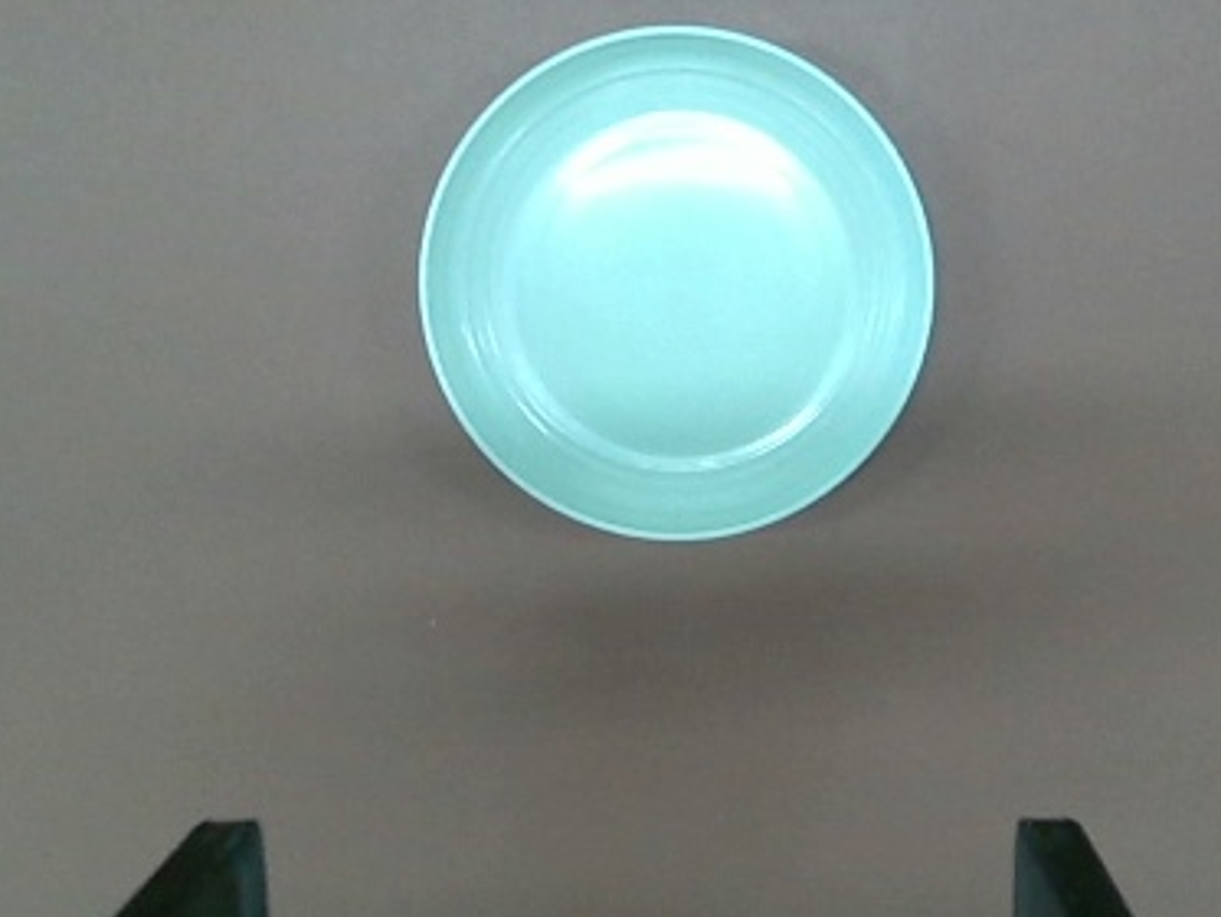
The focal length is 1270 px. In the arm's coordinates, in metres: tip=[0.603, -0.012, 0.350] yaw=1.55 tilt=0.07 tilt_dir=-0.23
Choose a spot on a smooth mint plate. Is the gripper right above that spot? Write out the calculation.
Smooth mint plate: pixel (682, 247)
Where the gripper would land: (711, 387)
Offset right in the picture ≈ -0.010 m
Offset up in the picture ≈ 0.056 m
Picture right, in the arm's axes = (cos(yaw), sin(yaw)) = (cos(1.55), sin(1.55)) = (0.021, 1.000)
Picture up, in the arm's axes = (-sin(yaw), cos(yaw)) = (-1.000, 0.021)
Move = offset right · picture right + offset up · picture up = -0.010 · (0.021, 1.000) + 0.056 · (-1.000, 0.021) = (-0.056, -0.009) m
New position = tip + move = (0.603, -0.012) + (-0.056, -0.009) = (0.547, -0.021) m
Length of the move = √((-0.056)² + (-0.009)²) = 0.057 m
Lined up (within 0.02 m)? 0.057 ≥ 0.02, so no
